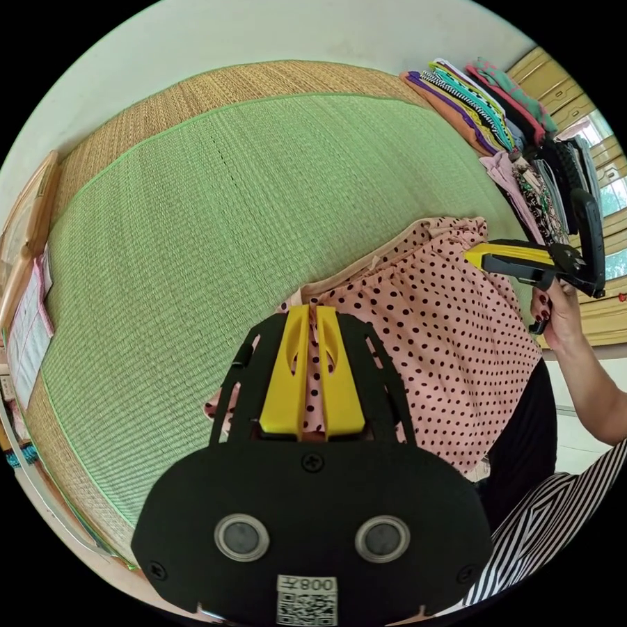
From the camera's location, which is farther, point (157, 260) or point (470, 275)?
point (470, 275)

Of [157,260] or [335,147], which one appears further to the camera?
[335,147]

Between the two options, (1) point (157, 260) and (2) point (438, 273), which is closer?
(1) point (157, 260)

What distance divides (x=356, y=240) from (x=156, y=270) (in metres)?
0.24

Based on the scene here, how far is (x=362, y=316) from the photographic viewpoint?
0.667ft

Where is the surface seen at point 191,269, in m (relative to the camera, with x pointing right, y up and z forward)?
(-0.133, 0.048, 0.186)

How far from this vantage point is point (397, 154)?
274 millimetres

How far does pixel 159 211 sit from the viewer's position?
18.1 cm

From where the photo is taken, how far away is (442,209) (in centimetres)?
27.6

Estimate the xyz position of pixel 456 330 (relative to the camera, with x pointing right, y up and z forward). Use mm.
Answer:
(198, -22, 228)

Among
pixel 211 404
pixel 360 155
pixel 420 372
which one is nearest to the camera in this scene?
pixel 211 404

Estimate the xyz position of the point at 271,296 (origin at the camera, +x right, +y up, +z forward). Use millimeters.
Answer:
(-43, 18, 202)

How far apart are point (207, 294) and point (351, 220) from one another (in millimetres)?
192

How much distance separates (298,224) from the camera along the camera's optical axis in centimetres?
21.6

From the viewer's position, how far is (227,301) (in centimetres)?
19.2

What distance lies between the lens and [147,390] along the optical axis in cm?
16.2

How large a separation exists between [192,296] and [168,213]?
0.12 metres

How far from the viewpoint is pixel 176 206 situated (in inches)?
7.39

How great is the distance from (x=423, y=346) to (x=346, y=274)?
128mm

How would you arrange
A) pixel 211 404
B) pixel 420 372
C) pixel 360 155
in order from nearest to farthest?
pixel 211 404 → pixel 420 372 → pixel 360 155

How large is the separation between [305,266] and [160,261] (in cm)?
16.9

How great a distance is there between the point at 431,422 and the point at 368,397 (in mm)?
233

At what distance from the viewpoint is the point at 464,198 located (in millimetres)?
301
